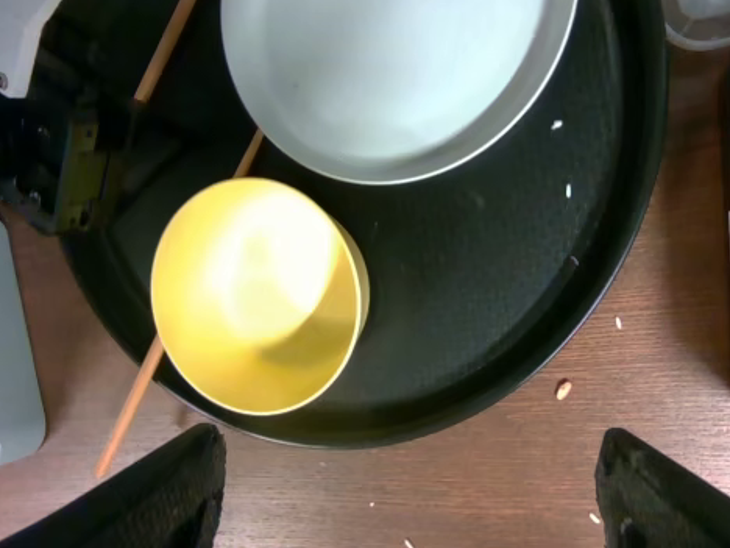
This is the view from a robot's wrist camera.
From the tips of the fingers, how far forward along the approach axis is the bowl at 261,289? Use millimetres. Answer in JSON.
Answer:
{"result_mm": 197}
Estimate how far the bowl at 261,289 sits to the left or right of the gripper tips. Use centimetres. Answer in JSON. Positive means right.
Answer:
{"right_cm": -8.9}
